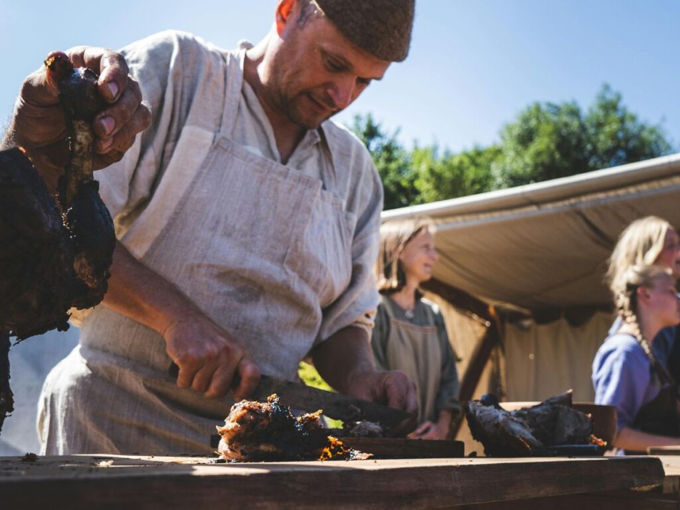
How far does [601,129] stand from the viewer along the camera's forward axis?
39156 mm

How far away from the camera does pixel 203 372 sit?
191cm

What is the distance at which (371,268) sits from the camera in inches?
113

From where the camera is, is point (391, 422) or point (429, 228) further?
point (429, 228)

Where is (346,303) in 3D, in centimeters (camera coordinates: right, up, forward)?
(3, -18, 274)

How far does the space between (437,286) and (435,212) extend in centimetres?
161

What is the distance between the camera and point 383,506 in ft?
3.59

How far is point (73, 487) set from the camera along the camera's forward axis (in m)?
0.80

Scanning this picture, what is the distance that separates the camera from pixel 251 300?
2.38m

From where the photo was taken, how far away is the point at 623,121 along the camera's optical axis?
1560 inches

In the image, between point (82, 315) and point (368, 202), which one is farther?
point (368, 202)

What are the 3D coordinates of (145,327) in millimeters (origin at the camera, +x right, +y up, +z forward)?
(-587, -217, 2225)

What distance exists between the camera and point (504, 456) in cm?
197

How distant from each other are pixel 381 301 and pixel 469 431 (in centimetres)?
292

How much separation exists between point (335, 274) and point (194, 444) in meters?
0.77

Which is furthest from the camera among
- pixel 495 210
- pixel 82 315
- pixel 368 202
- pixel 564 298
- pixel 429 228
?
pixel 564 298

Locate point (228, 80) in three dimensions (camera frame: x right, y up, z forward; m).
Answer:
(-0.37, 0.58, 2.45)

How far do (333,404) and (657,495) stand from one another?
0.88 meters

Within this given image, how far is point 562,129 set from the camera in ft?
126

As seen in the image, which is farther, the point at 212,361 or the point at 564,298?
the point at 564,298

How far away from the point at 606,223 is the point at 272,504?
18.7 ft

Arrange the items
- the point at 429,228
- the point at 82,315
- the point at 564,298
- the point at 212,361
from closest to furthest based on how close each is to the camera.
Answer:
the point at 212,361 → the point at 82,315 → the point at 429,228 → the point at 564,298

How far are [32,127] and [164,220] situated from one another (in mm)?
815
